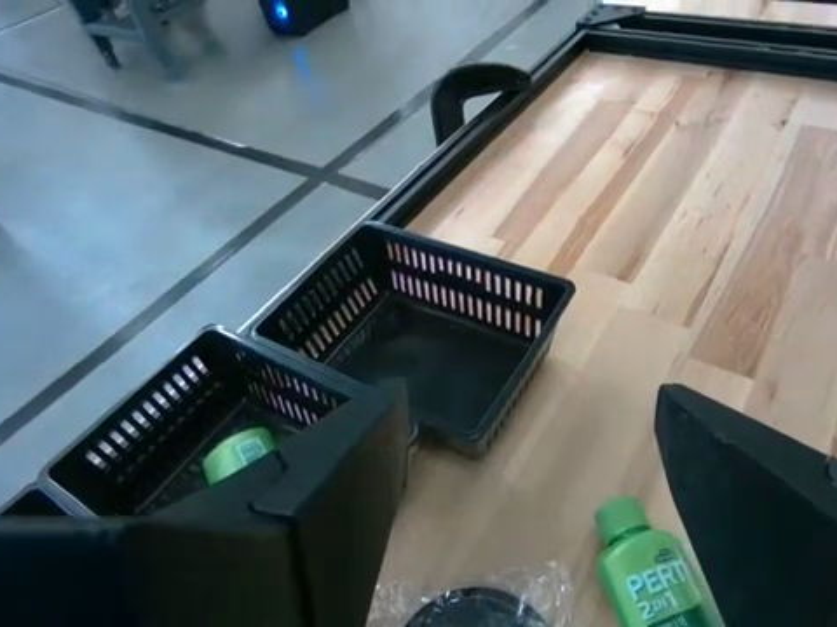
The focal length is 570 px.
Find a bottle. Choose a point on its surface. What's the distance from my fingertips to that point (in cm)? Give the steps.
Where the fingertips would meet: pixel (534, 417), depth ≈ 11.0 cm
Bottle: pixel (649, 580), depth ≈ 23.3 cm
Forward = object depth − fingertip depth = 23.3 − 11.0 = 12.3 cm
Right of the fingertips ≈ 6.0 cm
Down from the fingertips ≈ 9.0 cm
Total distance = √(forward² + right² + down²) = √(12.3² + 6.0² + 9.0²) = 16.4 cm
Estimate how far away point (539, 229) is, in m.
0.44
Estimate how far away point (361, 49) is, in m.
2.88
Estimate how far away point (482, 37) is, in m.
2.78
